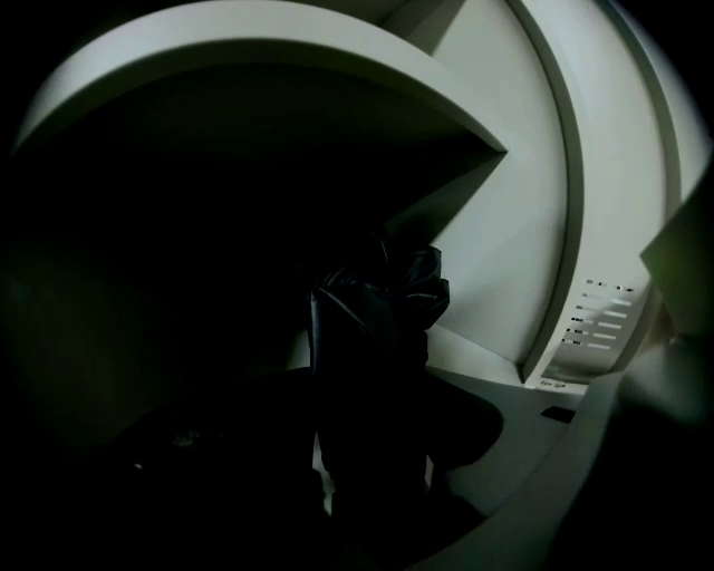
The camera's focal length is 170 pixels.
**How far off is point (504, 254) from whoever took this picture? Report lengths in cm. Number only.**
11.7

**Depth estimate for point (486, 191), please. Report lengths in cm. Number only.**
11.3

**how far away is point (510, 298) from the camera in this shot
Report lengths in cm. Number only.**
12.0

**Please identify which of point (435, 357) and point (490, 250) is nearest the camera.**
point (490, 250)

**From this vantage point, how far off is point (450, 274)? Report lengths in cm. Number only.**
17.2

